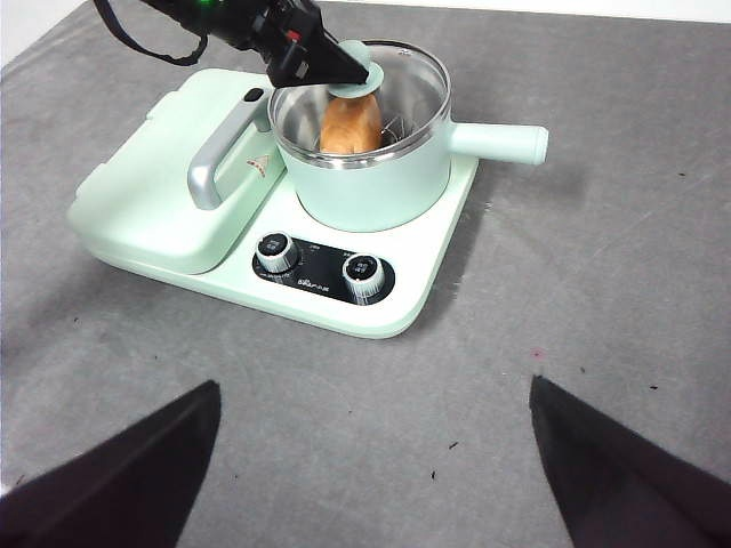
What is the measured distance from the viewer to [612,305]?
0.453 metres

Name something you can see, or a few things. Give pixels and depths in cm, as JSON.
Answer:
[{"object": "curved silver handle", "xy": [215, 146], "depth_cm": 46.0}, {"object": "potato", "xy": [352, 123], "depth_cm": 43.0}]

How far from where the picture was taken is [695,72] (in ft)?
2.022

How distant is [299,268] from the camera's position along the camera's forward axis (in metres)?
0.452

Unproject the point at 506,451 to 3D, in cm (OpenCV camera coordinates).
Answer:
(10.0, 13.6, 39.2)

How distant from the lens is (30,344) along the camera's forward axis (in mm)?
515

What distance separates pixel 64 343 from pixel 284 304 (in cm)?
24.4

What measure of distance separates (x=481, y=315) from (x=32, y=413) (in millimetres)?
416

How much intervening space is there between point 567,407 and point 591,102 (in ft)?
1.961

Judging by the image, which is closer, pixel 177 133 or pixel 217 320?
pixel 217 320

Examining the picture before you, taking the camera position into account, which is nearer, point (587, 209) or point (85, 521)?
point (85, 521)

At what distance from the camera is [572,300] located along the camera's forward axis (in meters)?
0.460

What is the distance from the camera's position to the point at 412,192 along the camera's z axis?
1.451 ft

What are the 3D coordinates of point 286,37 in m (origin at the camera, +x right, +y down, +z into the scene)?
(-0.064, -0.171, 0.374)

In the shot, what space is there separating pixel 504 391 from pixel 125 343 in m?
0.357

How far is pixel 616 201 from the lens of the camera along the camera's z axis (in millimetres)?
519

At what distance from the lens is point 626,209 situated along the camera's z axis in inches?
20.13

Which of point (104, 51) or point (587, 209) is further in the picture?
point (104, 51)
